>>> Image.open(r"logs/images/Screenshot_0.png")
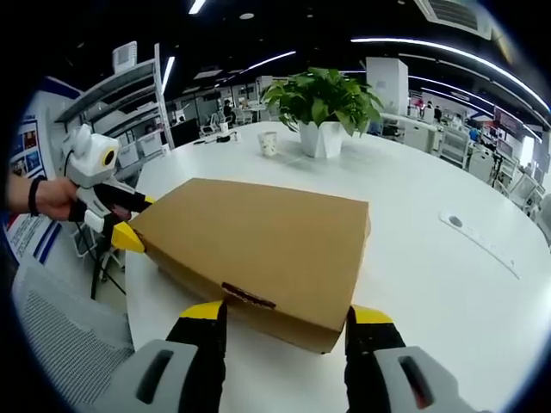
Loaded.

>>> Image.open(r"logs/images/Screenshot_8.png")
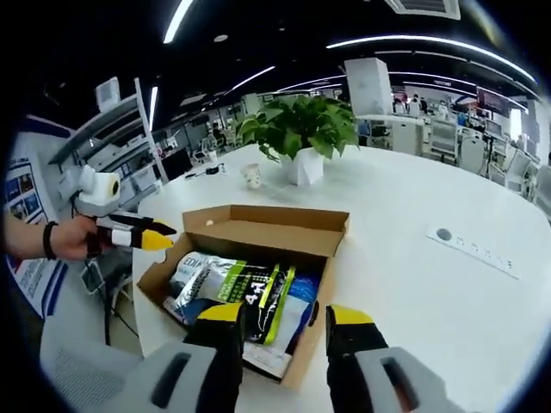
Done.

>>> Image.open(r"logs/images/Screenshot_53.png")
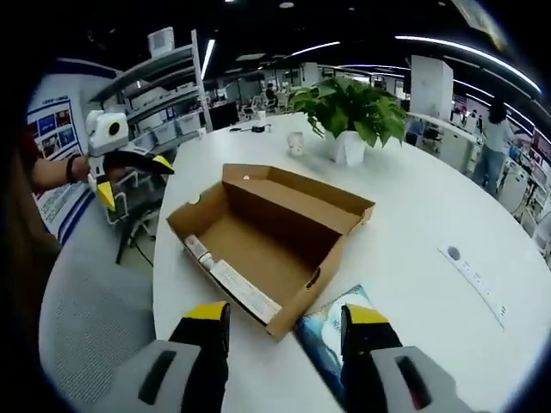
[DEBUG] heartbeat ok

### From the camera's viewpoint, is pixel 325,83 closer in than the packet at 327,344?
no

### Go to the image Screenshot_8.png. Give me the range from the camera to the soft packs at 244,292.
21.4 cm

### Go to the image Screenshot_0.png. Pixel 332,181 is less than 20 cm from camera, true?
no

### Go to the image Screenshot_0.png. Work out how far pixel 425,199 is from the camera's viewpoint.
35.0 cm

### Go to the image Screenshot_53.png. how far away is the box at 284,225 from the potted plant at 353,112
40.1 cm

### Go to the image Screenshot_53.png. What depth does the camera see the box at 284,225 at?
31.4 cm

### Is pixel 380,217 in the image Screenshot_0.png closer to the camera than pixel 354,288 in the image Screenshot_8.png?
no

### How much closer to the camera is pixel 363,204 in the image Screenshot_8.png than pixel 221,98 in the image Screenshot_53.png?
408.1 cm

